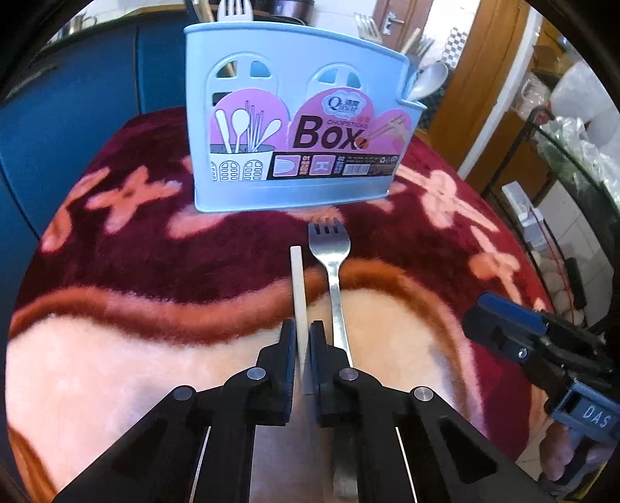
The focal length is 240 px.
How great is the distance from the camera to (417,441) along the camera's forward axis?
52mm

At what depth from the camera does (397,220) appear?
0.200 m

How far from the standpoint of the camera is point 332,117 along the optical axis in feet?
0.451

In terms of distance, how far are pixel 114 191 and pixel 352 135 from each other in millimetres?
223

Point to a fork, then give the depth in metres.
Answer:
(333, 271), 0.140 metres

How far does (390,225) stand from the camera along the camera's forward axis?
193mm

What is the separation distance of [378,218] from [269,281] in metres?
0.112

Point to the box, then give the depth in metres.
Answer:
(295, 116), 0.130 metres

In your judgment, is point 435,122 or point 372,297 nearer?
point 372,297

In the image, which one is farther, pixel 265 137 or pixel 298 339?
pixel 265 137

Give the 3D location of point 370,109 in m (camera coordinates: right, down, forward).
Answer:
(0.046, -0.110, 0.139)

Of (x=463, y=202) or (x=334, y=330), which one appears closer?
(x=334, y=330)

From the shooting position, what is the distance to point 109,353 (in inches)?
3.58

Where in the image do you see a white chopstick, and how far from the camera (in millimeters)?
[297, 286], 134 millimeters

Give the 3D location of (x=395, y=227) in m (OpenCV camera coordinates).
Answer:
(0.076, -0.032, 0.192)

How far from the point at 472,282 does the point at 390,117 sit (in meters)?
0.153

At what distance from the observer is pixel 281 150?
14.9 cm

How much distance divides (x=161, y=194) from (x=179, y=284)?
10.5cm

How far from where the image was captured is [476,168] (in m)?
1.123

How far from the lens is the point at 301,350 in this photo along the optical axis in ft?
0.369
